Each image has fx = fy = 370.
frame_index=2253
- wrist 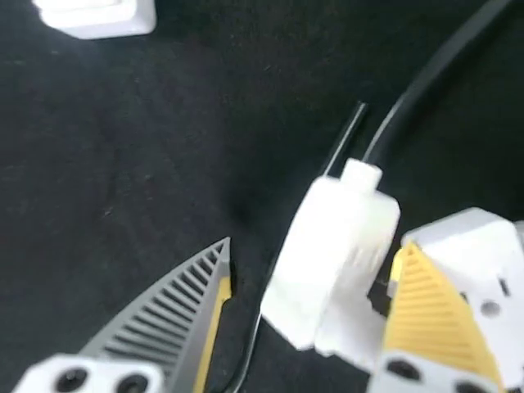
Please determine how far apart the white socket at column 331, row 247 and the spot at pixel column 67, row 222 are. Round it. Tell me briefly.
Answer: It comes to 10 centimeters.
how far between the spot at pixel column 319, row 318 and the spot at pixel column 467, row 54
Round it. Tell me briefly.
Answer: Around 9 centimeters, point to point.
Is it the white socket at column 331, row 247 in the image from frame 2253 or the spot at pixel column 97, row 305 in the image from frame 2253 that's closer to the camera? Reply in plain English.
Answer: The white socket at column 331, row 247 in the image from frame 2253, it seems.
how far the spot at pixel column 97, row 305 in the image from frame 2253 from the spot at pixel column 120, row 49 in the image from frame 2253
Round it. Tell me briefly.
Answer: Roughly 9 centimeters in a straight line.
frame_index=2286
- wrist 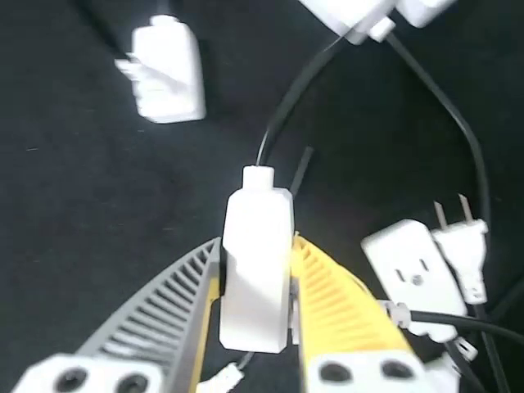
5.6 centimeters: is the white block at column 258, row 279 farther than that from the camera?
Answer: Yes
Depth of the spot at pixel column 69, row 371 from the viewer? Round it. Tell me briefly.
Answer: Estimated at 7 centimeters.
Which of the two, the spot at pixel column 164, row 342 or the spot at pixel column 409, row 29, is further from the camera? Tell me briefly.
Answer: The spot at pixel column 409, row 29 is deeper.
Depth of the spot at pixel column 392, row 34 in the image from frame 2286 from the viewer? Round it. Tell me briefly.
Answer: 20 centimeters.
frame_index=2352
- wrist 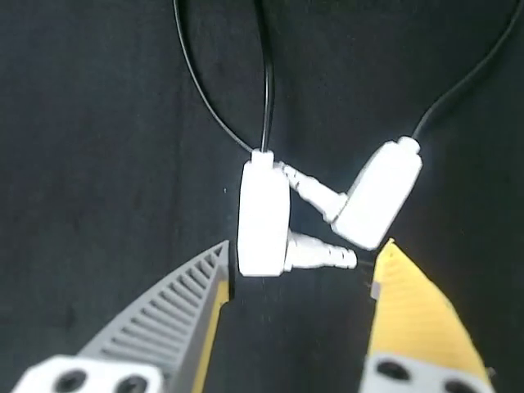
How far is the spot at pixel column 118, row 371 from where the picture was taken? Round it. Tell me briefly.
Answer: Estimated at 7 centimeters.
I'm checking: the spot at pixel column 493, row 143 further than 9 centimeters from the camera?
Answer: Yes
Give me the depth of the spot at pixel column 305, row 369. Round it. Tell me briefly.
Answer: Its depth is about 19 centimeters.
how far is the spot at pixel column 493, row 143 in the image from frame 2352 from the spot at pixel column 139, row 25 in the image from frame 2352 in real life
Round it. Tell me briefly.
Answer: roughly 19 centimeters
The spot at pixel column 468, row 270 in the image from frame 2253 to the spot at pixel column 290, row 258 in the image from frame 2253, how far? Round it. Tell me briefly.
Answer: They're about 5 centimeters apart.
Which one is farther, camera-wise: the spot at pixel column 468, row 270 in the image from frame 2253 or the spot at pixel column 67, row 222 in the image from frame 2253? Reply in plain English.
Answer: Farther: the spot at pixel column 67, row 222 in the image from frame 2253
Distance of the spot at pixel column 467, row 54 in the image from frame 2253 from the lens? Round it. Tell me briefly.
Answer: 12 centimeters, roughly.
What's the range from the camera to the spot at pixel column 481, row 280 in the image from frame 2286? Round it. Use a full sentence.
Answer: The spot at pixel column 481, row 280 in the image from frame 2286 sits about 18 centimeters away.
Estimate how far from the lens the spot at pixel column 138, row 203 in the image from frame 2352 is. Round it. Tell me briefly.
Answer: About 19 centimeters.
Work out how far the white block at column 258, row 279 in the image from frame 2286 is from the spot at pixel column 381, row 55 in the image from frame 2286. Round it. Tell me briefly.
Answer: Best guess: 14 centimeters.
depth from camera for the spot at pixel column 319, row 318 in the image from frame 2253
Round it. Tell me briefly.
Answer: Its depth is about 10 centimeters.
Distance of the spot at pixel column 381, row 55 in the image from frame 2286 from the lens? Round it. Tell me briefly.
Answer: That's 20 centimeters.
